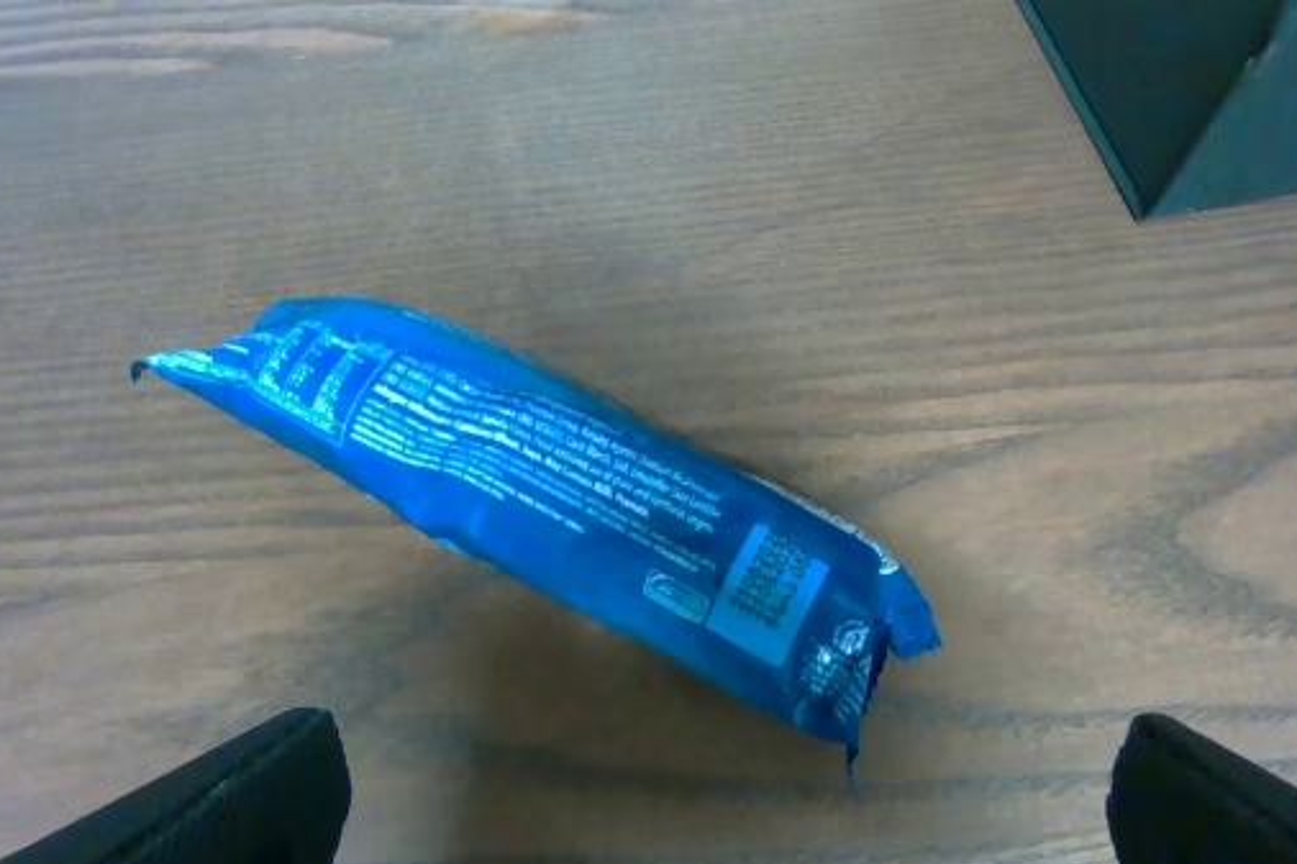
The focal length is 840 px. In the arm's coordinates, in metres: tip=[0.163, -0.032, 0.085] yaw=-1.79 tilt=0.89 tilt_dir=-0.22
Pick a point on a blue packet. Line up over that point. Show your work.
Blue packet: pixel (706, 562)
Going straight down, the gripper lands at: (714, 803)
Offset right in the picture ≈ -0.001 m
Offset up in the picture ≈ 0.043 m
Picture right, in the arm's axes = (cos(yaw), sin(yaw)) = (cos(-1.79), sin(-1.79)) = (-0.217, -0.976)
Picture up, in the arm's axes = (-sin(yaw), cos(yaw)) = (0.976, -0.217)
Move = offset right × picture right + offset up × picture up = -0.001 × (-0.217, -0.976) + 0.043 × (0.976, -0.217) = (0.042, -0.008) m
Goal = tip + move = (0.163, -0.032) + (0.042, -0.008) = (0.205, -0.040) m
Length of the move = √(0.042² + (-0.008)²) = 0.043 m
Lined up before the move (within 0.02 m)? 0.043 ≥ 0.02, so no
